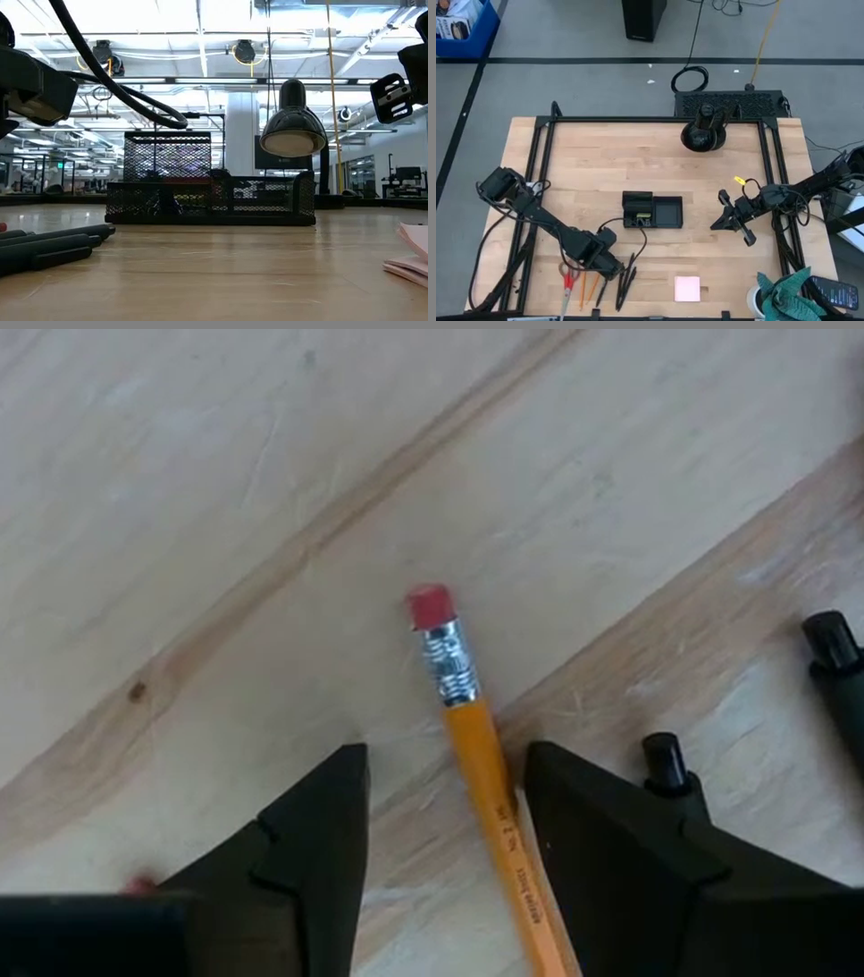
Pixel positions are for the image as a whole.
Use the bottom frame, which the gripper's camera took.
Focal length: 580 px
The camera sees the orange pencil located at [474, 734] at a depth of 88mm.
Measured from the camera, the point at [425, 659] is 86mm away.
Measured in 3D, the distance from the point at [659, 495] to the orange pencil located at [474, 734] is 43mm.
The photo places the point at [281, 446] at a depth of 77mm.
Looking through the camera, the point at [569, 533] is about 84mm away.
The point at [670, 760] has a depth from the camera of 94mm.
